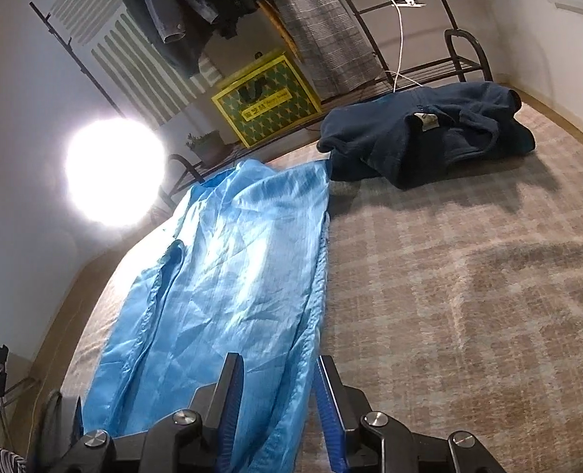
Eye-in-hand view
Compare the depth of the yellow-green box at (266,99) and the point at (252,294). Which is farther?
the yellow-green box at (266,99)
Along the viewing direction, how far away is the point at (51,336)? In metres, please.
1.881 metres
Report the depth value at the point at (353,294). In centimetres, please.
29.9 centimetres
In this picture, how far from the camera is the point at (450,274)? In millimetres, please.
258 millimetres
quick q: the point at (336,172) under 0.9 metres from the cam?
yes
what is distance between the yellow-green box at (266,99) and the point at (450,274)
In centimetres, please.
99.6 centimetres
